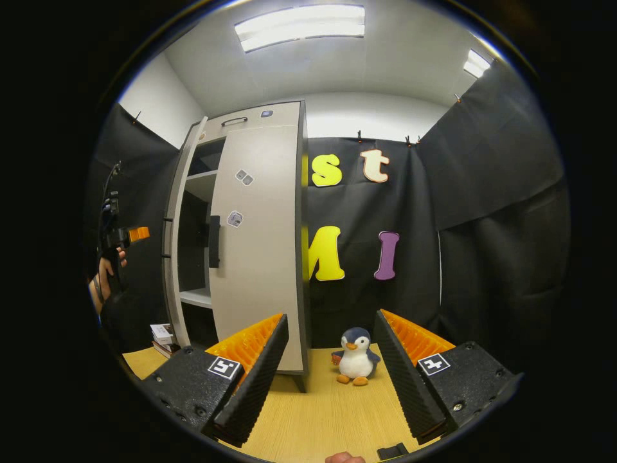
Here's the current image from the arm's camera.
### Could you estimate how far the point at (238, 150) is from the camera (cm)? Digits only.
53.8

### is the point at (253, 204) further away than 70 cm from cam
no

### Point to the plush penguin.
(355, 357)

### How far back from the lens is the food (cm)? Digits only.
not in the image

